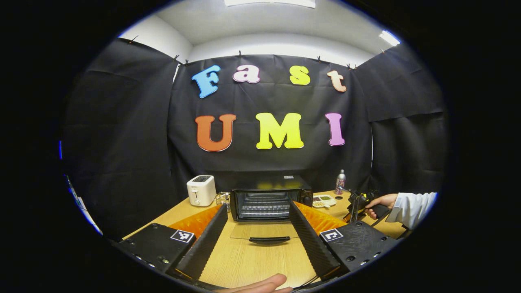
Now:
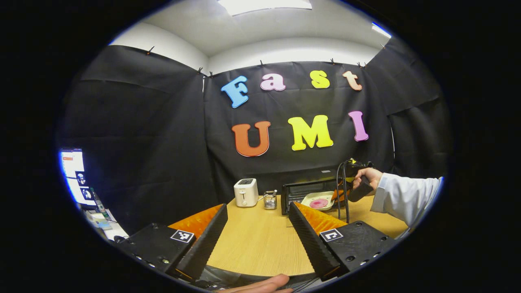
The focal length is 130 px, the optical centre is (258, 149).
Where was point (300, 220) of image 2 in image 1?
on the gripper
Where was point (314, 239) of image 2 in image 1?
on the gripper
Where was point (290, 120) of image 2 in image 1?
[258, 116]
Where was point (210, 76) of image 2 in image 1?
[185, 64]
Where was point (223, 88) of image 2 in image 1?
[194, 77]
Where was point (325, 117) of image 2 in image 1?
[299, 116]
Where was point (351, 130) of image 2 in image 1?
[326, 133]
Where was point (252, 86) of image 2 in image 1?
[225, 77]
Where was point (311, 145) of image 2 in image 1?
[278, 145]
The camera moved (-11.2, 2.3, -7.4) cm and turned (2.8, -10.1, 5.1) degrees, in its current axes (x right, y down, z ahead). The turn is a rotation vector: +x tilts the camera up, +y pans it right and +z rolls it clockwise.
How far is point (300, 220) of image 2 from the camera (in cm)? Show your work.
In image 1: it moves with the camera, so can't triangulate
Depth by eye ≈ 10.3 cm
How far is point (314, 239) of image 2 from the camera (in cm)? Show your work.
In image 1: it moves with the camera, so can't triangulate
Depth by eye ≈ 6.6 cm
